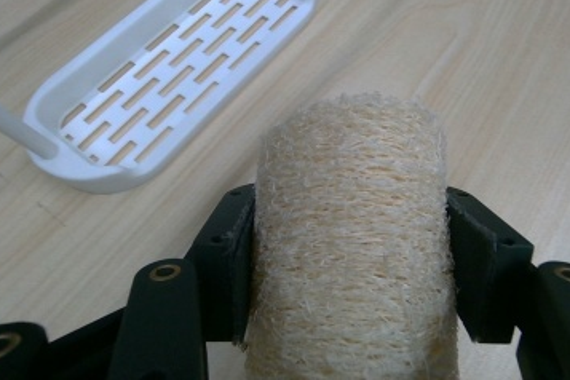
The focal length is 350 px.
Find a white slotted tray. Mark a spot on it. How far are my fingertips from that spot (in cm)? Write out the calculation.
Where the fingertips would meet: pixel (344, 211), depth ≈ 11.4 cm
White slotted tray: pixel (123, 106), depth ≈ 16.7 cm
Forward = object depth − fingertip depth = 16.7 − 11.4 = 5.3 cm
Right of the fingertips ≈ -10.2 cm
Down from the fingertips ≈ -4.7 cm
Total distance = √(forward² + right² + down²) = √(5.3² + (-10.2)² + (-4.7)²) = 12.4 cm
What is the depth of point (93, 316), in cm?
13.4
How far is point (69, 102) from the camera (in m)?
0.164
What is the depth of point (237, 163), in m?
0.157
